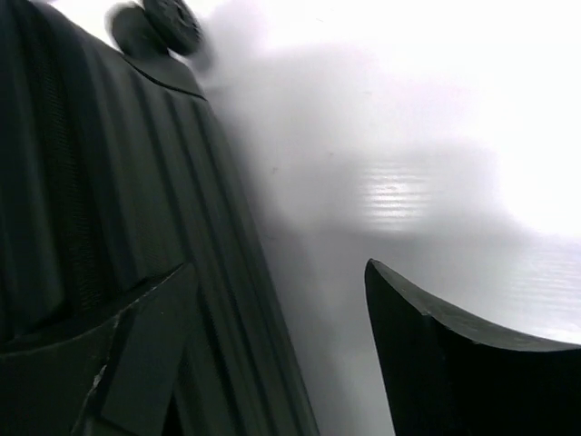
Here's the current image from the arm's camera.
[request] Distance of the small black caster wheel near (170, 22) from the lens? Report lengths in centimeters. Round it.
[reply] 21 cm, roughly.
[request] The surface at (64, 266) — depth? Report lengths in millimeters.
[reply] Estimated at 106 mm.
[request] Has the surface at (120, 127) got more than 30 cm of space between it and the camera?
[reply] no
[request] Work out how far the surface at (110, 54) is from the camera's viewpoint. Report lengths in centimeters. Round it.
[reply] Approximately 15 cm.
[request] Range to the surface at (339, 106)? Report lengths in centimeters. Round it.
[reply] 24 cm, roughly.
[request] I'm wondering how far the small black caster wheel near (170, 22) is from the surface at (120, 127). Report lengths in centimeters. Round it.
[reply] It comes to 11 cm.
